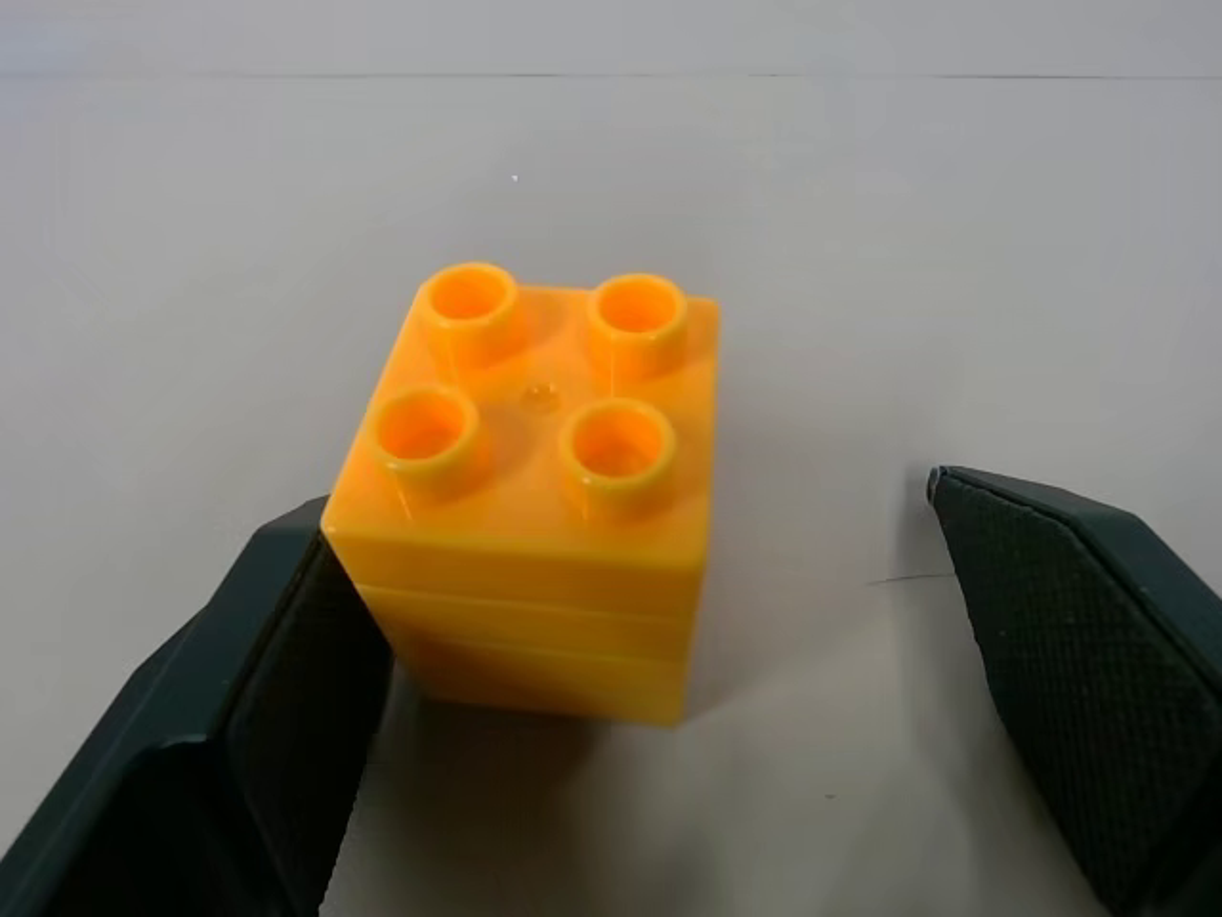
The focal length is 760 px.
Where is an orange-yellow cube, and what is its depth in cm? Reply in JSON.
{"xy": [516, 520], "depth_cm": 6.4}
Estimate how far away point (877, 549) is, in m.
0.101
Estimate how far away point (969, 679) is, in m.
0.091
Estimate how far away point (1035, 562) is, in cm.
7.3
